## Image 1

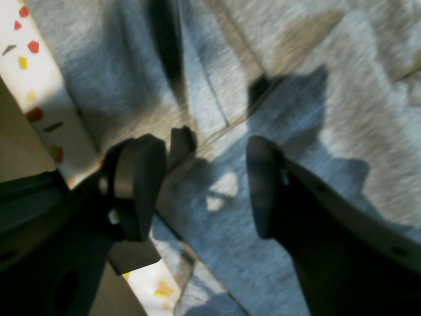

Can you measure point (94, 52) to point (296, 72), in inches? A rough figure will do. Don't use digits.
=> six inches
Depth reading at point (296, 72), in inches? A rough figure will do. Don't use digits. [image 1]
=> six inches
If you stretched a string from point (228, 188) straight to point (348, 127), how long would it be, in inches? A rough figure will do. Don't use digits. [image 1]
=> four inches
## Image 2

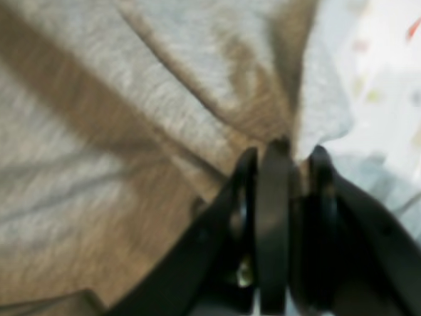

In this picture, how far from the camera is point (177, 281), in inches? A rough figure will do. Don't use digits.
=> three inches
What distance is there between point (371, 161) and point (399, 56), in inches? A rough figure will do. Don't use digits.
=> two inches
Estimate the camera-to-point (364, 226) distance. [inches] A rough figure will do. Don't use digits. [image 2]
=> three inches
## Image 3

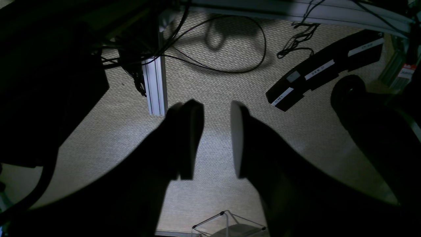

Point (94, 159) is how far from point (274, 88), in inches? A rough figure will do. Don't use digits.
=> forty inches
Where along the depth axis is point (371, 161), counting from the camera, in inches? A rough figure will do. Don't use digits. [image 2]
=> seven inches
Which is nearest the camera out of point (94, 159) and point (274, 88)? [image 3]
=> point (274, 88)
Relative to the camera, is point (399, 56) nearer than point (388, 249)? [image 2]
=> nope
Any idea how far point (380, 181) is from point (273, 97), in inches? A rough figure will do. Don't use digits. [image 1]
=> four inches
